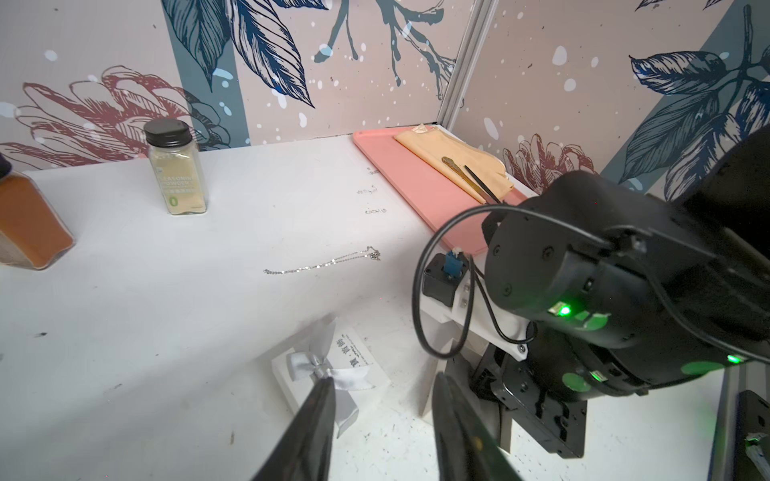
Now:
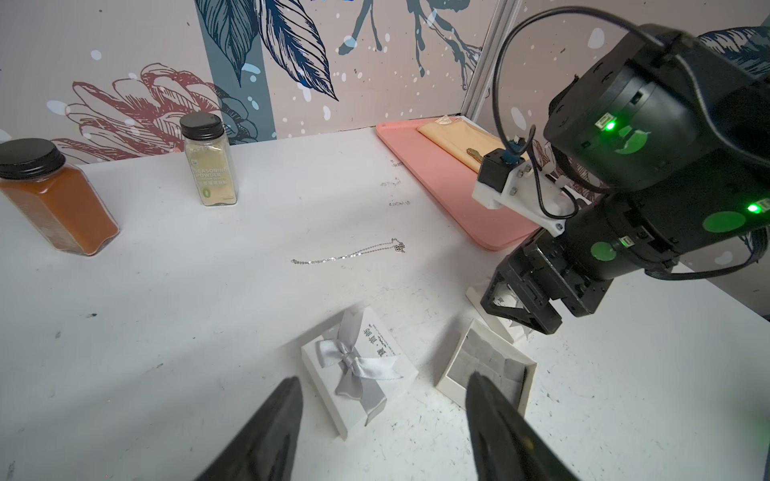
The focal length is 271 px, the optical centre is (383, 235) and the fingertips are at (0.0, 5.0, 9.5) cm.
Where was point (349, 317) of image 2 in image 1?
[321, 327]
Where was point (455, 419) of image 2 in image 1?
[428, 426]
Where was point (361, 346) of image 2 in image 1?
[333, 356]
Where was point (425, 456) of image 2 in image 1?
[398, 465]
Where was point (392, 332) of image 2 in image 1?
[365, 341]
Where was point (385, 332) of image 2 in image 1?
[358, 341]
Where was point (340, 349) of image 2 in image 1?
[311, 361]
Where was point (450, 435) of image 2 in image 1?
[423, 442]
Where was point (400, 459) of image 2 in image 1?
[372, 470]
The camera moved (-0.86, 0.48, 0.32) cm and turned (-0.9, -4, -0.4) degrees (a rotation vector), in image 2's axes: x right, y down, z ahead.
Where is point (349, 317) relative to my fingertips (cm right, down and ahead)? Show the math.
In image 1: (321, 327)
Lens distortion: small
Corrected for the turn = (321, 327) rotated by (0.9, 4, 0.4) degrees = (340, 321)
Disparity in x = 340 − 349 = -9 px, too small to triangulate
Depth ≈ 25.6 cm
Right of the camera ≈ -3.2 cm
Down from the camera ≈ 7.3 cm
Offset = (right, down, depth) − fingertips = (-3.2, 7.3, 25.6) − (0.0, 5.0, 9.5) = (-3.2, 2.3, 16.1) cm
If I closed now, would that point be between the fingertips? no
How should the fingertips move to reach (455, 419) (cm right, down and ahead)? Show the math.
In image 1: (428, 426)
Lens distortion: small
Corrected for the turn = (428, 426) rotated by (0.9, 4, 0.4) degrees = (446, 423)
Disparity in x = 446 − 455 = -9 px, too small to triangulate
Depth ≈ 25.1 cm
Right of the camera ≈ 6.7 cm
Down from the camera ≈ 16.1 cm
Offset = (right, down, depth) − fingertips = (6.7, 16.1, 25.1) − (0.0, 5.0, 9.5) = (6.7, 11.1, 15.6) cm
If I closed now, would that point be between the fingertips? no
